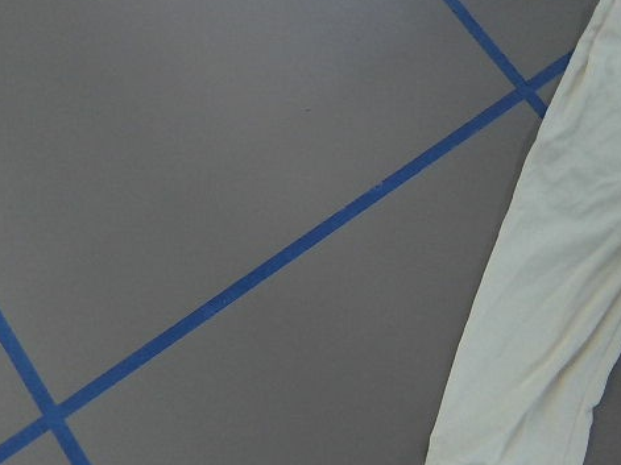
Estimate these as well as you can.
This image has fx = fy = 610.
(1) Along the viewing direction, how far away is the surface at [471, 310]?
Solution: 422 mm.
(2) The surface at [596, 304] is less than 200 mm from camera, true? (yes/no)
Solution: No.
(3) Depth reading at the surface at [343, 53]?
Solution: 454 mm.
